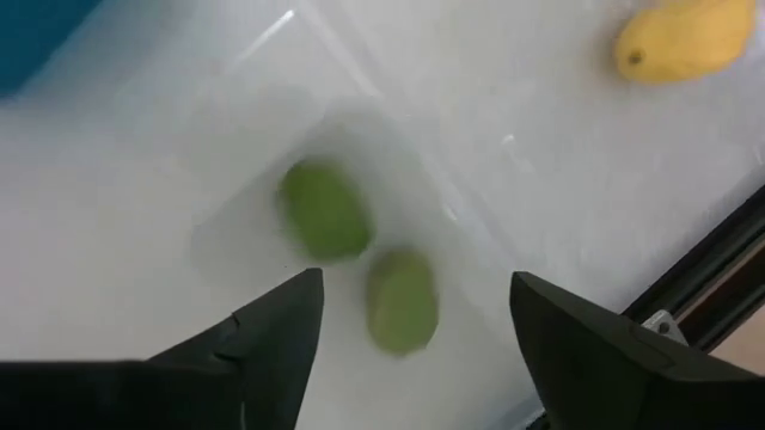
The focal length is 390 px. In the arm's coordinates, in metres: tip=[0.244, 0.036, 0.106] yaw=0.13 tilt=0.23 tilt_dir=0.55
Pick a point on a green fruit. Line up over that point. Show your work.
Green fruit: at (402, 296)
Where the gripper would land: (360, 196)
Gap right in the image ≈ 0.018 m
Gap up in the image ≈ -0.051 m
Image right, in the arm's axes = (cos(yaw), sin(yaw)) = (cos(0.13), sin(0.13)) = (0.992, 0.130)
Image up, in the arm's axes = (-sin(yaw), cos(yaw)) = (-0.130, 0.992)
Move = gap right × image right + gap up × image up = 0.018 × (0.992, 0.130) + (-0.051) × (-0.130, 0.992) = (0.024, -0.048) m
New position = tip + move = (0.244, 0.036) + (0.024, -0.048) = (0.268, -0.012) m
Distance to move = √(0.024² + (-0.048)²) = 0.054 m
Already lined up (within 0.02 m)? 0.054 ≥ 0.02, so no
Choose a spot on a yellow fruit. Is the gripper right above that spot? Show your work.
Yellow fruit: at (684, 37)
Where the gripper would land: (360, 196)
Gap right in the image ≈ 0.167 m
Gap up in the image ≈ 0.085 m
Image right, in the arm's axes = (cos(yaw), sin(yaw)) = (cos(0.13), sin(0.13)) = (0.992, 0.130)
Image up, in the arm's axes = (-sin(yaw), cos(yaw)) = (-0.130, 0.992)
Move = gap right × image right + gap up × image up = 0.167 × (0.992, 0.130) + 0.085 × (-0.130, 0.992) = (0.155, 0.106) m
New position = tip + move = (0.244, 0.036) + (0.155, 0.106) = (0.399, 0.142) m
Distance to move = √(0.155² + 0.106²) = 0.188 m
Lined up (within 0.02 m)? 0.188 ≥ 0.02, so no
